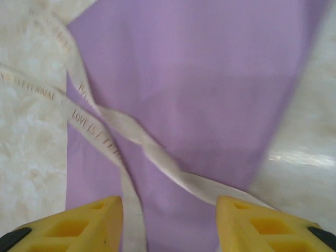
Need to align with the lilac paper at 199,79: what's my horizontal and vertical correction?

Right by 30 millimetres; up by 30 millimetres

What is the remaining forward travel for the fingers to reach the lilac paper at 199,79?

126 millimetres

